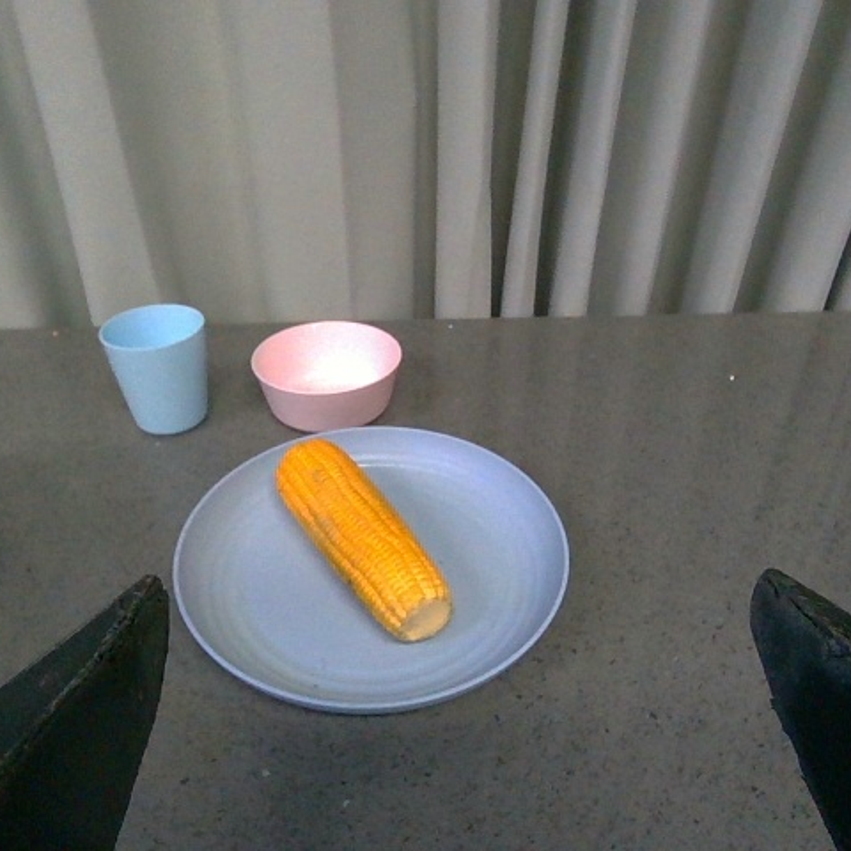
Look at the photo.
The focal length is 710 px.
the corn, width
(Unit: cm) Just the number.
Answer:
4.6
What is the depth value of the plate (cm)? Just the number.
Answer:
39.5
